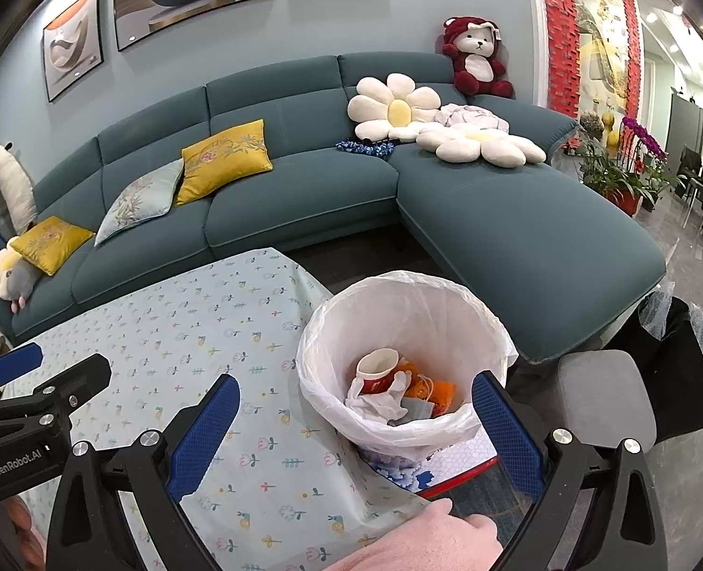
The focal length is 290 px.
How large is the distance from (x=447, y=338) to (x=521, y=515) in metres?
0.537

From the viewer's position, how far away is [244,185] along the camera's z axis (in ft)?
3.230

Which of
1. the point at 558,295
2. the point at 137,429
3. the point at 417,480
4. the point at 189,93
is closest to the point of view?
the point at 137,429

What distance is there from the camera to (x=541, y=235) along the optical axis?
22.31 inches

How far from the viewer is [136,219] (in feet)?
2.967

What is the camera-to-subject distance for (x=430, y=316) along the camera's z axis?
0.447m

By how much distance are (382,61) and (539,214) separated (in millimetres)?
1261

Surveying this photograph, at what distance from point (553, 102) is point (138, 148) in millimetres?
2374

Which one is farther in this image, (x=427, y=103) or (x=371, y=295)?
(x=427, y=103)

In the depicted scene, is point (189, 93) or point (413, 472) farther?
point (189, 93)

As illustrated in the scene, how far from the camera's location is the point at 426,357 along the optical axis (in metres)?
0.486

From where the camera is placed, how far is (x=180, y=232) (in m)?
0.879

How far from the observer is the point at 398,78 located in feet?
4.089

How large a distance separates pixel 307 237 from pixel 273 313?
0.621 metres

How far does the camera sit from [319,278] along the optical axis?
1188mm

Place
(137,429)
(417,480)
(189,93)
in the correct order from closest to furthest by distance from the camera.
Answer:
(137,429) → (417,480) → (189,93)

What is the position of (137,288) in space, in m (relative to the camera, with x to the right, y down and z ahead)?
(-0.808, 0.002, 0.873)

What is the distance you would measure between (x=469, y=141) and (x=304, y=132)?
0.786 meters

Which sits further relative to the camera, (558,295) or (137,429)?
(558,295)

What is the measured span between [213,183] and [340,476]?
3.603ft

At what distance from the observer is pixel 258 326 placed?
417 mm

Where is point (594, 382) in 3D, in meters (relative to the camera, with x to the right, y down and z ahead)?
(0.507, 0.198, 0.419)

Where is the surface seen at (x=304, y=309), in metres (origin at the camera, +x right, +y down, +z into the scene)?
(-0.077, 0.039, 0.469)
